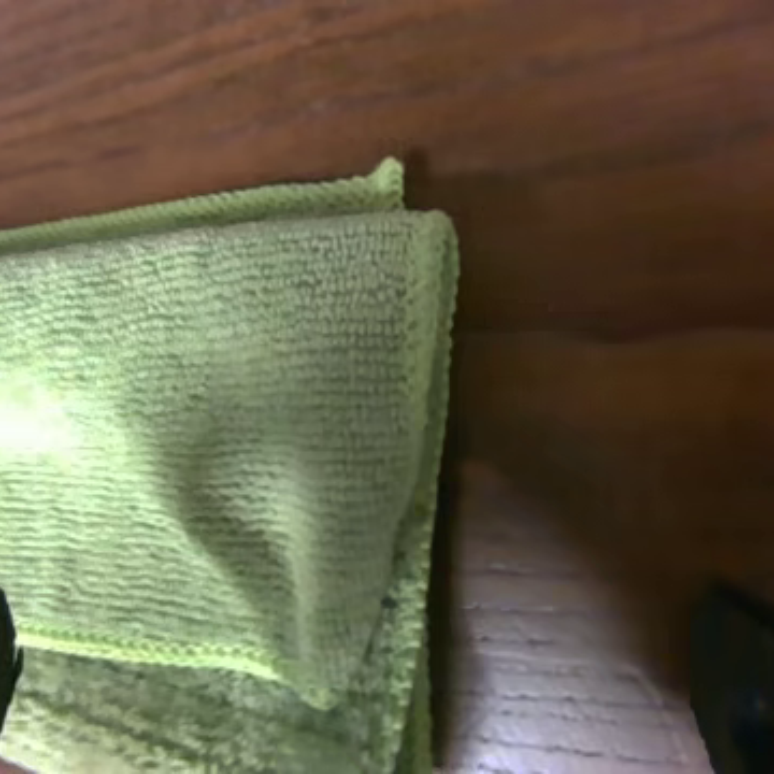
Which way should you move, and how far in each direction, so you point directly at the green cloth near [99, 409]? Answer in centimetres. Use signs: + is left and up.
(+4.2, +1.6)
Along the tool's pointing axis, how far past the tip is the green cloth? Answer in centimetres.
3.7
